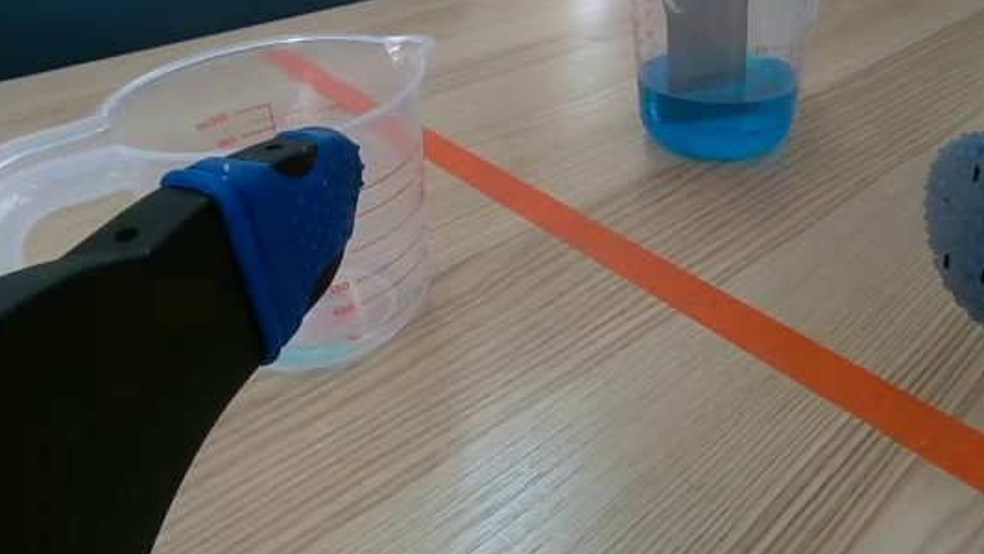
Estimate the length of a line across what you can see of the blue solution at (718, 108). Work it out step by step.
True size ≈ 7.2 cm
Edge pixels: (641, 107), (792, 109)
Size in the image = sqrt((792 - 641)^2 + (109 - 107)^2) = 151 px
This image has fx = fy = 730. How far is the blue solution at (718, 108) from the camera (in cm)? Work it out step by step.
Distance = focal length * true size / size in the image = 730 * 7.2 / 151 = 34.8 cm
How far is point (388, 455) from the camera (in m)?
0.20
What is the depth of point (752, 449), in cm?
20.0
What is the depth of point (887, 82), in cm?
44.0
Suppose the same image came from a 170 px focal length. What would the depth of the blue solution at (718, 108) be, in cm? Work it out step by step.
Distance = focal length * true size / size in the image = 170 * 7.2 / 151 = 8.1 cm
